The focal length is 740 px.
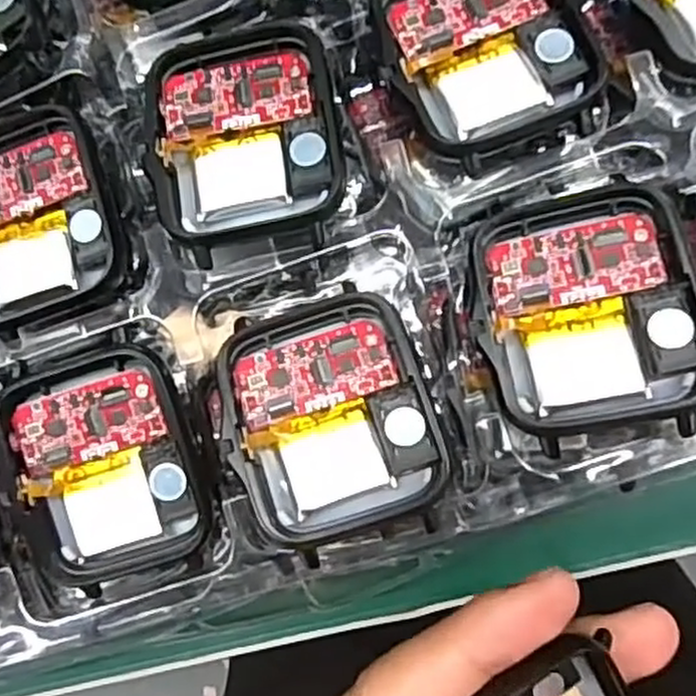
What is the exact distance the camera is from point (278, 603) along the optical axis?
6.40 inches

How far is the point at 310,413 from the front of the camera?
0.465ft

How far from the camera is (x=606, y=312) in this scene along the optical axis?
0.142 metres

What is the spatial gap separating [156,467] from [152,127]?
0.223 feet

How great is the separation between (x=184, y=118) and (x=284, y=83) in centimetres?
2.1

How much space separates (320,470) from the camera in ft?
0.455

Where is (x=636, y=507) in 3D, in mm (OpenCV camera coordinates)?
(72, 41, 195)

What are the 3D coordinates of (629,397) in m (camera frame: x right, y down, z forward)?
(0.049, 0.009, 0.137)

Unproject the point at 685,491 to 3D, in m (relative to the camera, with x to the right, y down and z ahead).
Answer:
(0.083, 0.036, 0.194)

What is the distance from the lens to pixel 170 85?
151 mm

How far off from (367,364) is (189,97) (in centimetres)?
6.5

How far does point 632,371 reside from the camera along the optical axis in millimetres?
138

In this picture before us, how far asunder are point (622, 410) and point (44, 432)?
10.9 cm

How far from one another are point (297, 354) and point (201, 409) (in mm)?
22

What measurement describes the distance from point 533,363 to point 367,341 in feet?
0.102

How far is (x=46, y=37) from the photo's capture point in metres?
0.154

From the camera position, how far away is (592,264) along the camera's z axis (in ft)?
0.468

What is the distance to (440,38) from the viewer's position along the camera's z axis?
0.502 ft
